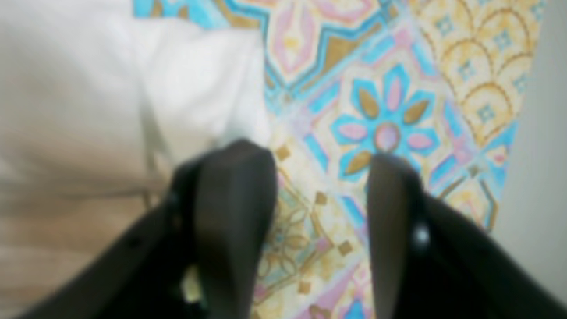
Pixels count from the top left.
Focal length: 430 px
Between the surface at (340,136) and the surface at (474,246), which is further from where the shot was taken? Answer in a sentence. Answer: Of the two, the surface at (474,246) and the surface at (340,136), the farther is the surface at (340,136).
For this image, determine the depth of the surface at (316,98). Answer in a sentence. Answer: Along the camera's viewing axis, the surface at (316,98) is 232 mm out.
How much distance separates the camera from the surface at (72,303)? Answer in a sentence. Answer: The surface at (72,303) appears at a camera distance of 67 mm.
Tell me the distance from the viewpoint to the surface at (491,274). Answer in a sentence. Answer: The surface at (491,274) lies at roughly 70 mm from the camera.
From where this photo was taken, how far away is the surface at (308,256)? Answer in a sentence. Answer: The distance from the camera to the surface at (308,256) is 239 mm.
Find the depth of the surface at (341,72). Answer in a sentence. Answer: Looking through the camera, the surface at (341,72) is about 234 mm away.
